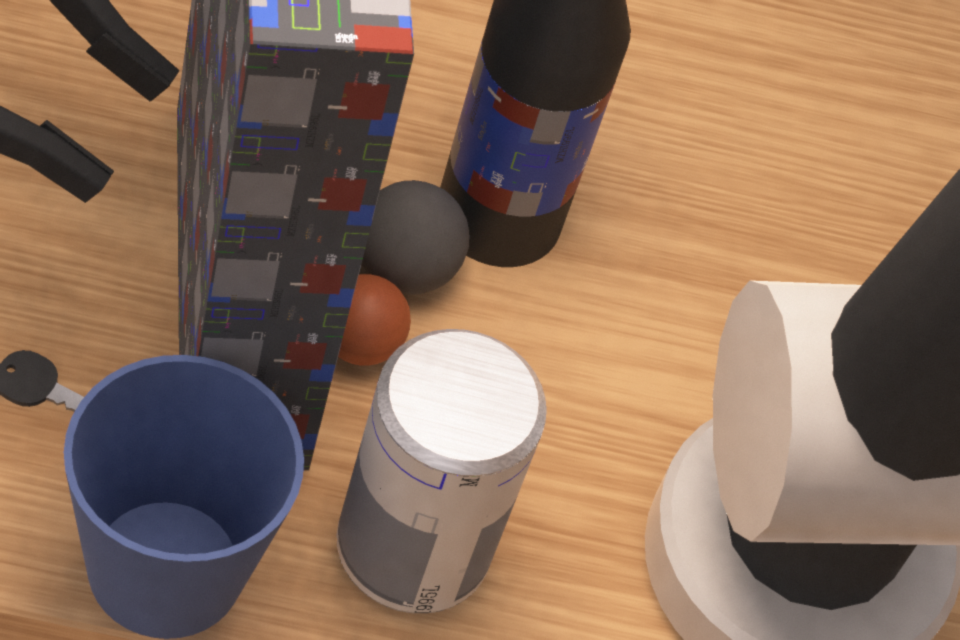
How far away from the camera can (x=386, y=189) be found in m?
1.085

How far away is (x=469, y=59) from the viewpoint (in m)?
1.193

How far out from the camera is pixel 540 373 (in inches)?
43.21

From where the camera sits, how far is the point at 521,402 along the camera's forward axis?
940mm

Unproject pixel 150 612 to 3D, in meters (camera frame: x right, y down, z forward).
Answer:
(-0.129, 0.115, 0.964)

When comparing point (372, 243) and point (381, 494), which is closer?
point (381, 494)

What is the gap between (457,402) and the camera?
36.78 inches

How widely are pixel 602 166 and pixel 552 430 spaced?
0.503 feet

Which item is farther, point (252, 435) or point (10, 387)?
point (10, 387)

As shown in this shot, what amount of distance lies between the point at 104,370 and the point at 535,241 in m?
0.204

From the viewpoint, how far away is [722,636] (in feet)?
3.305

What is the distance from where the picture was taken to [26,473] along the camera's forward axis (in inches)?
40.22

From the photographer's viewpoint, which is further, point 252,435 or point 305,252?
point 252,435

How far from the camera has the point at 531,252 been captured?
1.122 metres

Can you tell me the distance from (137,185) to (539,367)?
201mm

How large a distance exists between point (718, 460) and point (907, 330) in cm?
16.3

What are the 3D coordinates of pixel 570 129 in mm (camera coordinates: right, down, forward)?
(39, -81, 1046)
